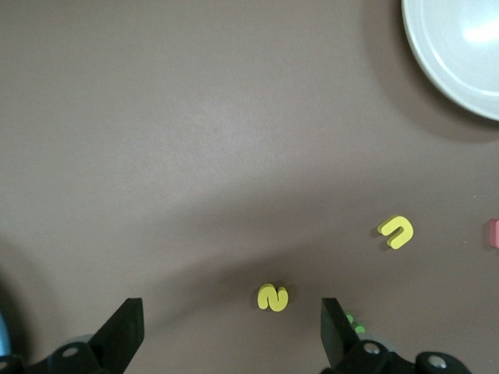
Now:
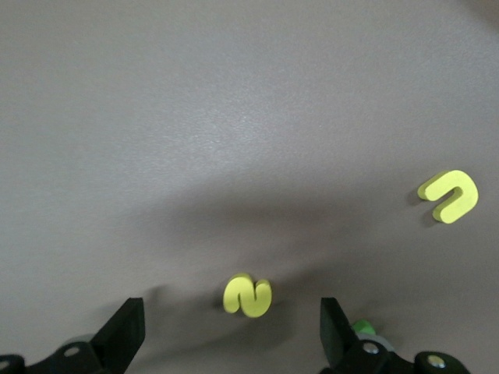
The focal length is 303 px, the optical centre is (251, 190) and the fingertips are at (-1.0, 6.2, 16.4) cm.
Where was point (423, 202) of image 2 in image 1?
[381, 236]
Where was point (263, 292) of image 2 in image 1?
[282, 295]
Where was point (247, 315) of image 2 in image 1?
[273, 310]
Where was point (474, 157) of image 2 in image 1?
[411, 208]
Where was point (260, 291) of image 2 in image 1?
[281, 295]
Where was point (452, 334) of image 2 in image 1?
[401, 320]
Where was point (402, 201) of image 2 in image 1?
[367, 234]
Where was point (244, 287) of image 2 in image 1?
[270, 292]
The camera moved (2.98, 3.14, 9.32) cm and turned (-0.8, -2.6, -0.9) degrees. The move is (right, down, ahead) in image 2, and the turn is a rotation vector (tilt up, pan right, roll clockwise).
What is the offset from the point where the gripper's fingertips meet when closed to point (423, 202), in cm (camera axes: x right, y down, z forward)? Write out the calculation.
Same point in image 1: (381, 236)
Lens distortion: small
With the camera's turn undone = (381, 236) rotated by (0.8, 2.6, 0.9) degrees = (397, 235)
Parallax in y = 235 - 202 = 33 px
Pixels from centre = 235 - 190 = 45 px
Depth = (focal length * move down - pixels from centre * move ahead) / parallax = (303 * 3.14 - 45 * 9.32) / 33 = (951.42 - 419.4) / 33 = 532.02 / 33 = 16.1 cm
Right of the camera = (x - centre x) * depth / focal length = (423 - 251) * 16.1 / 303 = 9.1 cm
Down from the camera = (y - centre y) * depth / focal length = (202 - 190) * 16.1 / 303 = 0.6 cm
From the fingertips = (right, down, depth) - fingertips = (9.1, 0.6, 16.1) - (-1.0, 6.2, 16.4) = (10.1, -5.6, -0.3) cm
Would the fingertips close on that exact spot? no
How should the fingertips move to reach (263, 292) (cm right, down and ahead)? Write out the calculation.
Same point in image 1: (282, 295)
Lens distortion: small
With the camera's turn undone = (282, 295) rotated by (0.8, 2.6, 0.9) degrees = (294, 291)
Parallax in x = 294 - 263 = 31 px
Pixels from centre = 294 - 251 = 43 px
Depth = (focal length * move right - pixels from centre * move ahead) / parallax = (303 * 2.98 - 43 * 9.32) / 31 = (902.94 - 400.76) / 31 = 502.18 / 31 = 16.2 cm
Right of the camera = (x - centre x) * depth / focal length = (263 - 251) * 16.2 / 303 = 0.6 cm
Down from the camera = (y - centre y) * depth / focal length = (292 - 190) * 16.2 / 303 = 5.5 cm
From the fingertips = (right, down, depth) - fingertips = (0.6, 5.5, 16.2) - (-1.0, 6.2, 16.4) = (1.6, -0.7, -0.2) cm
Would the fingertips close on that exact spot? yes
